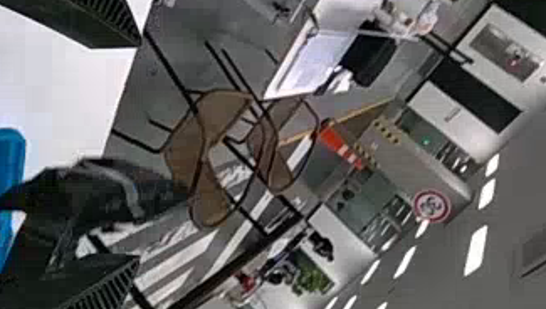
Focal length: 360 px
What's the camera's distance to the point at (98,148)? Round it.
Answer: 0.7m
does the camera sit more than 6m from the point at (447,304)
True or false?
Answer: False
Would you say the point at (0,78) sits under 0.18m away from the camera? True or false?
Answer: False
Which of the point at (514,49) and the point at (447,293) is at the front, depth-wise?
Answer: The point at (447,293)
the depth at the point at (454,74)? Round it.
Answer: 9.0m
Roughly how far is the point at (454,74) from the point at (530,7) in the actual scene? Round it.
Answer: 2.0m
